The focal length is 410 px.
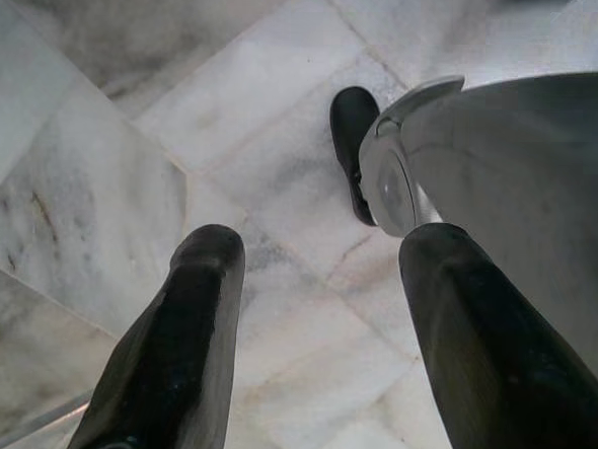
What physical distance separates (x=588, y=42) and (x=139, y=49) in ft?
1.943

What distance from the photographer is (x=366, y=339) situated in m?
0.648

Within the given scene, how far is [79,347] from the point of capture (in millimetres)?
670

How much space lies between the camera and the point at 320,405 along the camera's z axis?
0.679 metres

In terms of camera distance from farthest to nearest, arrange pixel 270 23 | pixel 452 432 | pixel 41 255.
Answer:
pixel 41 255, pixel 270 23, pixel 452 432

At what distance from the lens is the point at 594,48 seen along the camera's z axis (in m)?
0.534

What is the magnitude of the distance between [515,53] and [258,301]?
498 mm

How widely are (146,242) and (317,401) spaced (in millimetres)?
376

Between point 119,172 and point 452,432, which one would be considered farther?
point 119,172

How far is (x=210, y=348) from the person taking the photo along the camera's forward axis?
0.209ft

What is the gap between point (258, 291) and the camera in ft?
2.090

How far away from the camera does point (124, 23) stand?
551 millimetres

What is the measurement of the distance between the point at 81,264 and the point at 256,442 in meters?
0.414

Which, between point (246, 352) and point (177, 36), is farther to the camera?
point (246, 352)

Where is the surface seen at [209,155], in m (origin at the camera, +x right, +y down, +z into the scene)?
(-0.129, -0.099, 0.590)

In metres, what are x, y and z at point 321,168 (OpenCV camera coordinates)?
(0.032, -0.079, 0.588)

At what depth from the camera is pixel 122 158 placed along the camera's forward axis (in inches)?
23.51

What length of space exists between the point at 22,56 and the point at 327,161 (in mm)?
451

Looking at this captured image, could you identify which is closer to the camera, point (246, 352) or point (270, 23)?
point (270, 23)

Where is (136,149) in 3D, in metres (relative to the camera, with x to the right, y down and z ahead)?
(-0.235, -0.109, 0.593)

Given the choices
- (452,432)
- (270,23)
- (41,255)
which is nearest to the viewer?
(452,432)

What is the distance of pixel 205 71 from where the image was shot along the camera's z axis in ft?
1.844

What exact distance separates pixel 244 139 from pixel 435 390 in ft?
1.742
